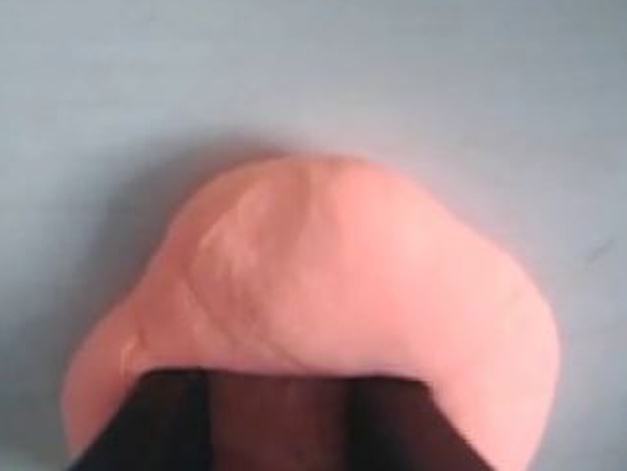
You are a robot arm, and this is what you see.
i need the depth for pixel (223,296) 11.2 cm
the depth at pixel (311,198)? 11.1 cm
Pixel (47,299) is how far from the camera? 12.7 cm
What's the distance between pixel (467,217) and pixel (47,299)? 5.6 cm
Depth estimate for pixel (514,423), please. 12.2 cm
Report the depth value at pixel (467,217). 12.2 cm
